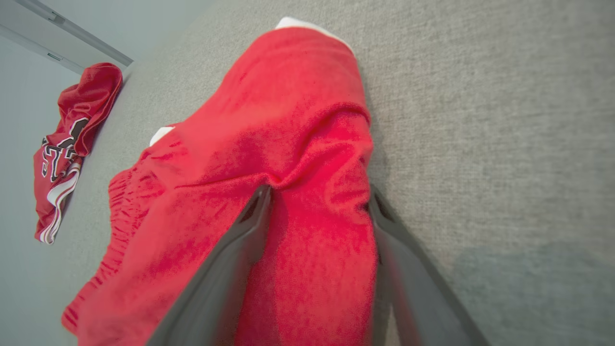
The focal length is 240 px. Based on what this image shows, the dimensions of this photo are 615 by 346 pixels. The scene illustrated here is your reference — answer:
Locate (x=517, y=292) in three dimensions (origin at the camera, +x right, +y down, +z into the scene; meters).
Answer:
(0.059, 0.034, 0.064)

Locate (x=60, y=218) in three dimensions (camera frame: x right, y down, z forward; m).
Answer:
(-0.361, 0.069, 0.330)

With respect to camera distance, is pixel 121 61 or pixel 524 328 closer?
pixel 524 328

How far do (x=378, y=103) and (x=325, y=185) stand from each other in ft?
0.140

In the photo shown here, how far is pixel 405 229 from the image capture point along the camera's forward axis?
2.97 inches

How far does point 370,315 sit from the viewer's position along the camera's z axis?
0.077 m

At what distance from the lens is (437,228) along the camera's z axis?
77 mm

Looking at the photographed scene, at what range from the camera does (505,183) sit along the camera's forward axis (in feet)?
0.231

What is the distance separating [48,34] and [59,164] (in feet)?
1.867

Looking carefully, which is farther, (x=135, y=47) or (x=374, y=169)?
(x=135, y=47)

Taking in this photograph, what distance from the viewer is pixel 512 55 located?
0.079 meters

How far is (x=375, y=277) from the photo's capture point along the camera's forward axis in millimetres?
79

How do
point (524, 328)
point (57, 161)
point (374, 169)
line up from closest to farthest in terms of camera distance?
point (524, 328)
point (374, 169)
point (57, 161)

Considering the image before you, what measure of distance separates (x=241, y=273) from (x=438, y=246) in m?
0.063

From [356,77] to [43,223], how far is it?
50.6cm

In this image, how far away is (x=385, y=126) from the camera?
9.6 cm

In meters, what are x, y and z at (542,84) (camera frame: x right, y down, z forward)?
(0.075, -0.028, 0.072)

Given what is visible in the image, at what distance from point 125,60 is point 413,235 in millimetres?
974

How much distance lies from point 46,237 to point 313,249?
1.515 ft

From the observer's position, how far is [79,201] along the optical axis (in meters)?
0.297

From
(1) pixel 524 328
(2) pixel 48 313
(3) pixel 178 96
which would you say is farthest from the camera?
(2) pixel 48 313

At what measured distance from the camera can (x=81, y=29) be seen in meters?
0.629

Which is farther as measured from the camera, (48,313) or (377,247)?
(48,313)
